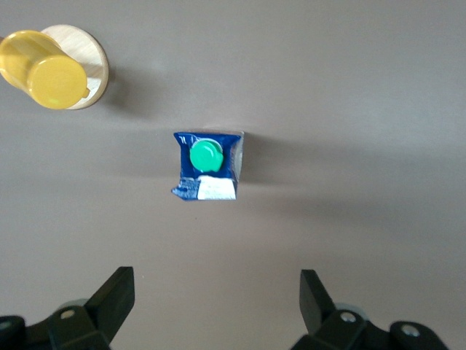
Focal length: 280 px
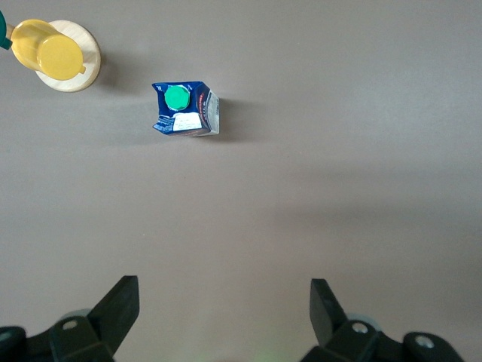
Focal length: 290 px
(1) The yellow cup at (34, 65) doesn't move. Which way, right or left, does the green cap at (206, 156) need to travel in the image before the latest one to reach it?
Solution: left
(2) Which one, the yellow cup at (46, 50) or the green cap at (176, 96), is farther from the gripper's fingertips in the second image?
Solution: the yellow cup
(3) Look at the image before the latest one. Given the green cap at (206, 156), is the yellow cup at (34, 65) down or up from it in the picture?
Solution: up
